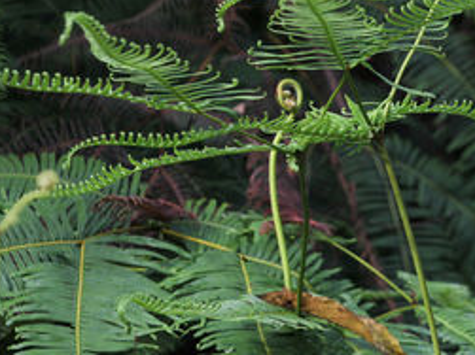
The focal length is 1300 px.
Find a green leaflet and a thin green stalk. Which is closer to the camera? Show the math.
Green leaflet: pixel (158, 70), depth: about 102.1 cm
Thin green stalk: pixel (303, 231), depth: about 114.0 cm
Comparison: 102.1 < 114.0
Closer to the camera: green leaflet
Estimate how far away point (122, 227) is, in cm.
131.3
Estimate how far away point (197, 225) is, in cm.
133.6
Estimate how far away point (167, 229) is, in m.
1.331
